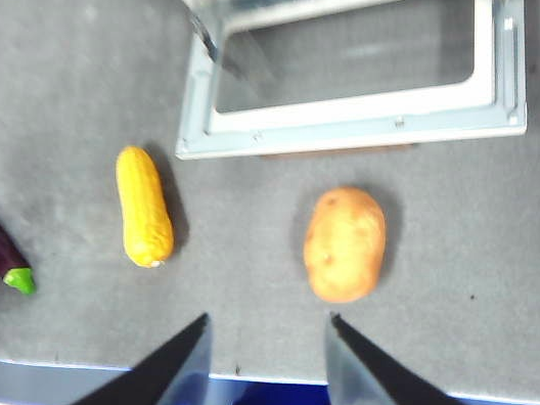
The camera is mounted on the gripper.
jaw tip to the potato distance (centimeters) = 21.6
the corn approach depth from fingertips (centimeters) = 29.9
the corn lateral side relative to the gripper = left
